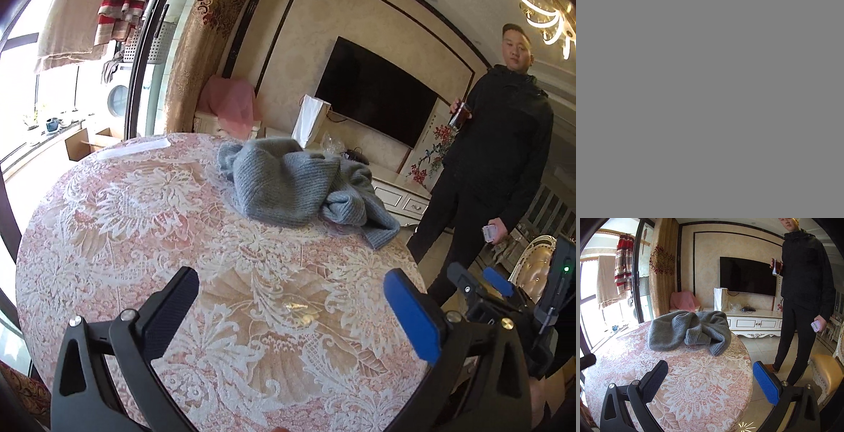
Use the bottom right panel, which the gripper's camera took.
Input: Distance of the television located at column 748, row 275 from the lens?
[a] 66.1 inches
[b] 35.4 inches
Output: a
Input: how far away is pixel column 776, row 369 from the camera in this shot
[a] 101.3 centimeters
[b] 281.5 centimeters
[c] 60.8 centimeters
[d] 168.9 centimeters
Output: a
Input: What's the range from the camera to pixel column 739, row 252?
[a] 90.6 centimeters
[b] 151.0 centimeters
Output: b
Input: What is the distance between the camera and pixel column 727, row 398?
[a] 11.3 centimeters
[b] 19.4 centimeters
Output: b
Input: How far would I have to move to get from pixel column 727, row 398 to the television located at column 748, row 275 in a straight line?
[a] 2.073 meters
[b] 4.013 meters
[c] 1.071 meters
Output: a
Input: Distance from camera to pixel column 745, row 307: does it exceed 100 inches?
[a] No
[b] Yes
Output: a
